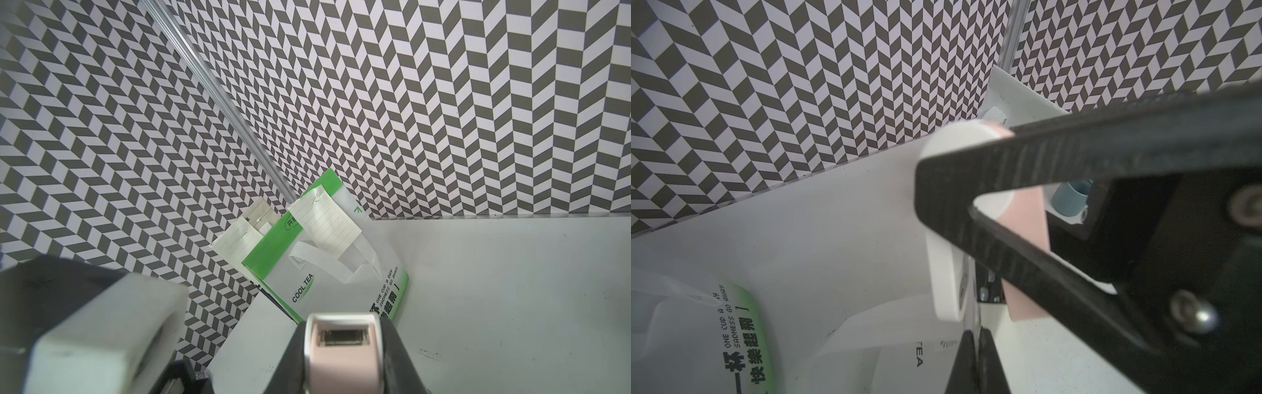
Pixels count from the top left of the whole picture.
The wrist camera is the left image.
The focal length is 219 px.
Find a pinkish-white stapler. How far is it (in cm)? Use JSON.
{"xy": [341, 365], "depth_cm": 6.9}
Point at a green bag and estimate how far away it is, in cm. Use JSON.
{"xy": [327, 273], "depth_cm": 32.5}
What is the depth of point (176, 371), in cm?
13.1
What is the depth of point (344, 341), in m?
0.085
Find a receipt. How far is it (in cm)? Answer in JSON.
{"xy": [323, 224], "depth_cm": 34.1}
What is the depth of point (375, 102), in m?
0.430
